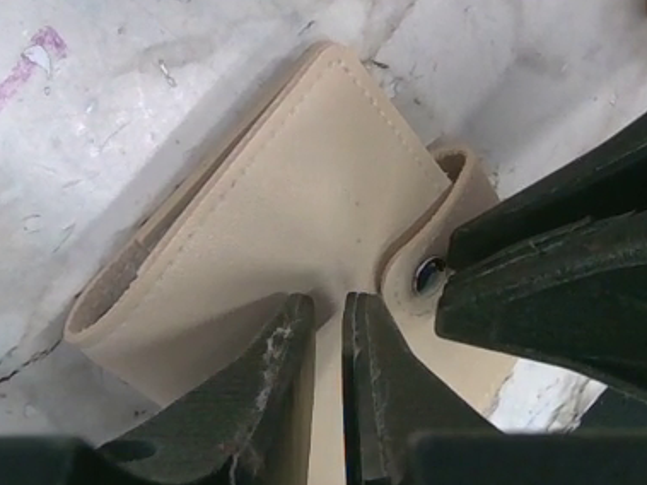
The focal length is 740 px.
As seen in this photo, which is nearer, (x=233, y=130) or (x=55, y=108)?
(x=55, y=108)

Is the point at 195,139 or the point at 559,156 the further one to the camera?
the point at 559,156

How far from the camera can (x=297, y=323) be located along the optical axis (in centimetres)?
12.5

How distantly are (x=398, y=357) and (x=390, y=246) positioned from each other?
0.057m

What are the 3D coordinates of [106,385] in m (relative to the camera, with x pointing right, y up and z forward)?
(-0.042, -0.028, 0.148)

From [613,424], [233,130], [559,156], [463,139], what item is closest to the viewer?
[233,130]

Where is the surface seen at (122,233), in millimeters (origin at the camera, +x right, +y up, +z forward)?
(-37, 2, 141)

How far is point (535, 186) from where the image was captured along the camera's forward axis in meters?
0.146

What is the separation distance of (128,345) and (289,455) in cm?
4.5

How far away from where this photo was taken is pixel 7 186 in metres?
0.127

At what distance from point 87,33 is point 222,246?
1.72 inches

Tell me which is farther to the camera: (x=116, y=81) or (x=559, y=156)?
(x=559, y=156)

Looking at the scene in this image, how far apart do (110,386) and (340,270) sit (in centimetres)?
5.1

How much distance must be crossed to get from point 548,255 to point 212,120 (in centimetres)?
6.9

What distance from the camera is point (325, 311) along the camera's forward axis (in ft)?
0.513

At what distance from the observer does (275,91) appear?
0.493 ft

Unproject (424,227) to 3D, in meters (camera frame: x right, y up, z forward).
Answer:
(0.022, 0.003, 0.161)

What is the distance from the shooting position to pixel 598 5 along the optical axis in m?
0.208

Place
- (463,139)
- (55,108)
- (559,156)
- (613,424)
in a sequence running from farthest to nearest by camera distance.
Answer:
(613,424), (559,156), (463,139), (55,108)

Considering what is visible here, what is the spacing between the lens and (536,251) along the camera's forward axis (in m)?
0.136

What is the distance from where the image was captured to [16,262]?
131mm

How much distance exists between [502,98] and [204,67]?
0.288ft

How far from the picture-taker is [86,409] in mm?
147
